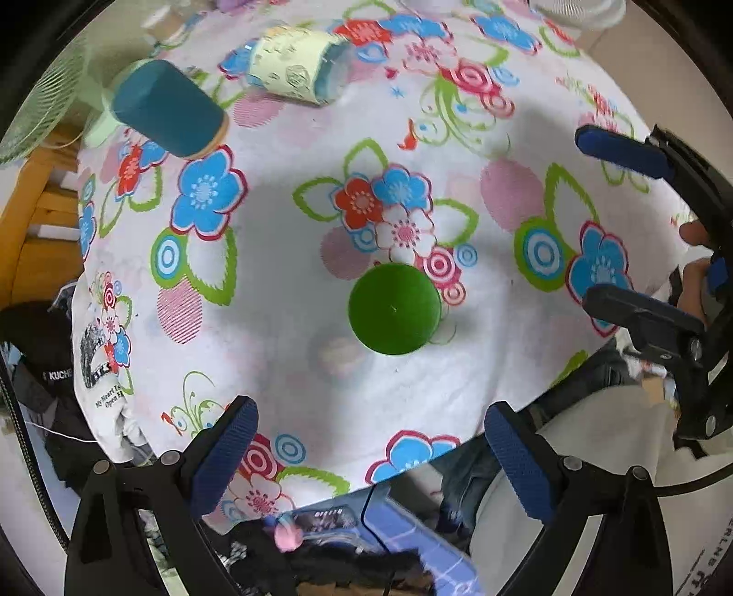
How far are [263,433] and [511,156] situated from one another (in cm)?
29.8

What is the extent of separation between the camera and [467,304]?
0.609 ft

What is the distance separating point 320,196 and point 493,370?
0.581 feet

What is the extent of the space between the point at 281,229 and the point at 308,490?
213 mm

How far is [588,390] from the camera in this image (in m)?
0.30

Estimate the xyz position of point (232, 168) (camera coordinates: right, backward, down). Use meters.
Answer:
(-0.115, -0.192, -0.127)

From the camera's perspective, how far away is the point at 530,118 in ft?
0.55

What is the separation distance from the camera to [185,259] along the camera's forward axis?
202mm

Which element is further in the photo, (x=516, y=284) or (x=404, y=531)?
(x=404, y=531)

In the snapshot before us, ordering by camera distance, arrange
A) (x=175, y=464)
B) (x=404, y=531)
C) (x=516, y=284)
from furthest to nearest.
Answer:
1. (x=404, y=531)
2. (x=516, y=284)
3. (x=175, y=464)

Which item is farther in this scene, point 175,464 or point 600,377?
point 600,377

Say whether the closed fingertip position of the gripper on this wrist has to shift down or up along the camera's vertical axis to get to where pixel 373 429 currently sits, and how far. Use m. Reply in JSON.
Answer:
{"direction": "down", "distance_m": 0.046}

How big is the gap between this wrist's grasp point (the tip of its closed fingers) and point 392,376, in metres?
0.07

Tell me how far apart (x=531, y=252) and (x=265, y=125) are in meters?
0.24

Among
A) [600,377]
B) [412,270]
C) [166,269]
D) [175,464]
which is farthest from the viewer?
[600,377]

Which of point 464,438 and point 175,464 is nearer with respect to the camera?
point 175,464

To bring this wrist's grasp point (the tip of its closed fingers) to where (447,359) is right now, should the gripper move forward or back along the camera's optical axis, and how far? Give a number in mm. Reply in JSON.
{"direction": "forward", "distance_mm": 59}

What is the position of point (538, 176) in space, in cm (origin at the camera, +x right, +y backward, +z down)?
(13.4, -17.2, -11.3)

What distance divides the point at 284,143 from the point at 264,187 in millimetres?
41

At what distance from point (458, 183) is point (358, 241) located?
8.5cm

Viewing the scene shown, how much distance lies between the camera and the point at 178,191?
0.648ft

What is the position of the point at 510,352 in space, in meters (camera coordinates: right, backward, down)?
(0.102, -0.185, 0.024)

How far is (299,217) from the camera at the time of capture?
191mm

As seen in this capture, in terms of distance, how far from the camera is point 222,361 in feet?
0.67

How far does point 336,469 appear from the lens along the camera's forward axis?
20.2 centimetres

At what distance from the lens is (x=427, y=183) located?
7.13 inches

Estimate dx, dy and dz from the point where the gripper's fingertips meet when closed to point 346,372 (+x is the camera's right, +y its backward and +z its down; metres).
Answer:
(-0.016, -0.066, 0.003)
